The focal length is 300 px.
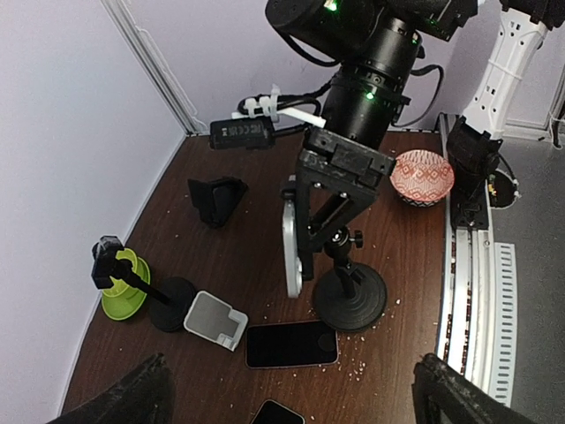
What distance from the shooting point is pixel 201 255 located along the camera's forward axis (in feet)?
1.912

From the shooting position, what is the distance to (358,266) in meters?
0.458

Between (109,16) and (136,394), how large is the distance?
855mm

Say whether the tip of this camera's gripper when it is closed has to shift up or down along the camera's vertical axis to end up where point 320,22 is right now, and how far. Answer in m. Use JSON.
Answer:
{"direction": "up", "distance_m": 0.172}

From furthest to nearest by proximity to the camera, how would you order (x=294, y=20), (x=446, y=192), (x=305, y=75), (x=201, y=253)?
(x=305, y=75) → (x=201, y=253) → (x=446, y=192) → (x=294, y=20)

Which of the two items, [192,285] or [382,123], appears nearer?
[382,123]

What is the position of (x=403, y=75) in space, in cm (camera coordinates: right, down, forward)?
(8.8, -11.2, 20.0)

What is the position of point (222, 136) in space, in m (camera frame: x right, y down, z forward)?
(-0.054, -0.067, 0.228)

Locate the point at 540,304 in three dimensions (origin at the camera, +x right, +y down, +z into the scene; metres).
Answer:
(0.397, 0.133, 0.344)

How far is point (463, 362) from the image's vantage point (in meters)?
0.350

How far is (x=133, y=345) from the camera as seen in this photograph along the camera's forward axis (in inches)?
20.01

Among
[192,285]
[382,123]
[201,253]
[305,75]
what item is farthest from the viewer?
[305,75]

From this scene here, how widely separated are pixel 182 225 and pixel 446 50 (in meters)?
0.687

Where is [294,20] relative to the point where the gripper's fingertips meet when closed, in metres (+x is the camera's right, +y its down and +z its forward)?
(0.001, -0.172, 0.057)

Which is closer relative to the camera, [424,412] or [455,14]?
[424,412]

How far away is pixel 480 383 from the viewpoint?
321mm

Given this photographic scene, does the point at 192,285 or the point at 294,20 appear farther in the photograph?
the point at 192,285

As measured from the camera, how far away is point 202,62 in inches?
26.61

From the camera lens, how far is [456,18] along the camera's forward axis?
0.163m

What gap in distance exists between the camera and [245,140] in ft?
0.753

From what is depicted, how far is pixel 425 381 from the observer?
0.268 ft

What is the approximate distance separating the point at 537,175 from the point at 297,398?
2.006ft

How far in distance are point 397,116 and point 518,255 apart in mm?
373

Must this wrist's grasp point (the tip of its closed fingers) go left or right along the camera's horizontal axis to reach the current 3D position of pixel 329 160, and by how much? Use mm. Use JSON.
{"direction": "right", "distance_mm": 27}

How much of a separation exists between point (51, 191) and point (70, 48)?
1.090ft

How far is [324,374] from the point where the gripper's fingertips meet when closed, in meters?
0.358

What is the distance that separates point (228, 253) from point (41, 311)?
0.455 m
